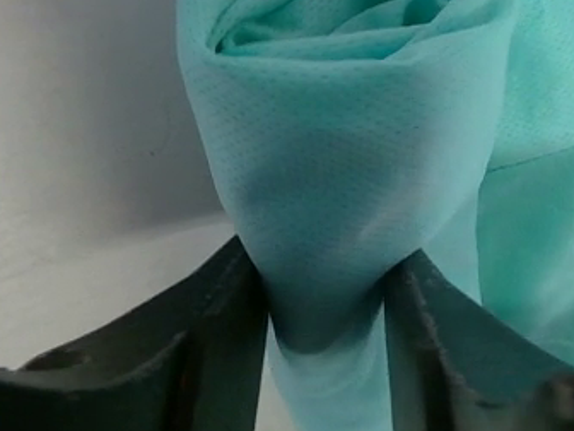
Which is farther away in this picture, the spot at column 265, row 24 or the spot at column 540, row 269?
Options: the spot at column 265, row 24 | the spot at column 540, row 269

the spot at column 540, row 269

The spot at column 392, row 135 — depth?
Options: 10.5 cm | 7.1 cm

10.5 cm

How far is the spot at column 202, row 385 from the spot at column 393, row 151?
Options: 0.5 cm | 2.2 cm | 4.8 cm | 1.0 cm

4.8 cm

